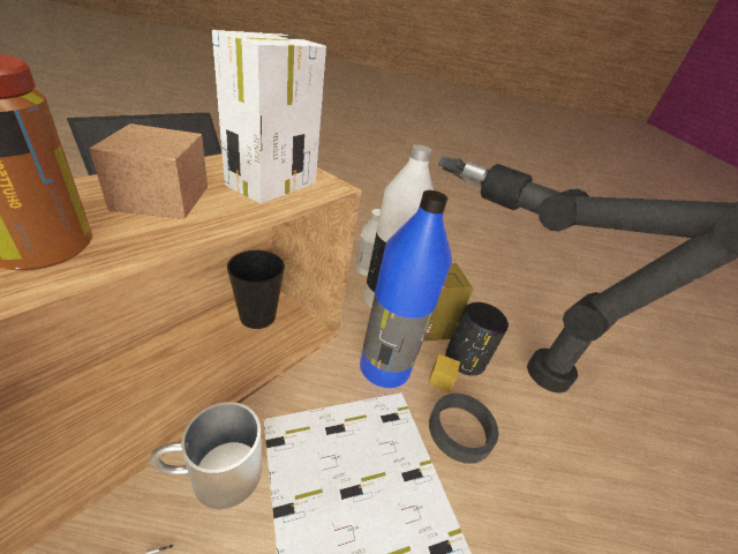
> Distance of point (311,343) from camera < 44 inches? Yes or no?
Yes.
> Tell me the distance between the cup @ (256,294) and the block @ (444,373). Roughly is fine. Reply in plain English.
The distance is about 12 inches.
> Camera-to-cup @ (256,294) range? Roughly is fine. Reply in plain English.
The cup @ (256,294) sits about 22 inches away.
